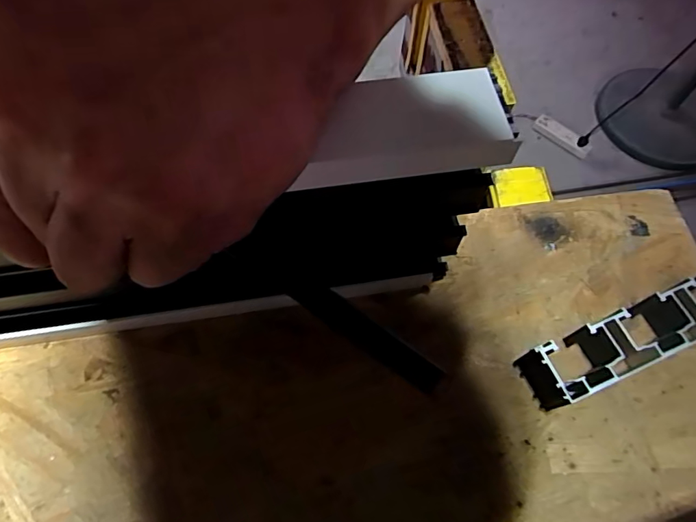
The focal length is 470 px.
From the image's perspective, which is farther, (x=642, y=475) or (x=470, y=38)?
(x=470, y=38)

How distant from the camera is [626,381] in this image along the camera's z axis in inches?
10.74

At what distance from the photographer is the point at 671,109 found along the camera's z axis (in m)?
1.626

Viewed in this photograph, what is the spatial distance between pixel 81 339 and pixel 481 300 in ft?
0.788

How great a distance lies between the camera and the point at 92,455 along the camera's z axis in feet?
0.828

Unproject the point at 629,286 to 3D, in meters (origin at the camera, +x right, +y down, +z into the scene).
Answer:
(0.176, 0.016, 0.296)

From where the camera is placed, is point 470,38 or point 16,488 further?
point 470,38

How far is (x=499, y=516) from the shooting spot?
0.798 feet

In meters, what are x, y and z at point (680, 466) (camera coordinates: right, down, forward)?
(0.176, 0.109, 0.251)

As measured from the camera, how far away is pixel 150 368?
27.2 cm

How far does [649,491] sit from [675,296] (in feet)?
0.341

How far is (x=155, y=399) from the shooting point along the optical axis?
265 mm

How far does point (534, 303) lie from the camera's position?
0.956 ft

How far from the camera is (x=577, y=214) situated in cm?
31.8

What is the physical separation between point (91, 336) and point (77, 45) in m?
0.209

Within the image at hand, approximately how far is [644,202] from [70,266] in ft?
1.094

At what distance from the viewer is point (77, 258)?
137mm

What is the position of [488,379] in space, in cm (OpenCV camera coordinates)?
(8.1, 6.8, 27.2)

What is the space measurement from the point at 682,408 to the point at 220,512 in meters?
0.260

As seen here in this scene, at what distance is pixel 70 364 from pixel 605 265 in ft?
1.084

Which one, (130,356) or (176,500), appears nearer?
(176,500)
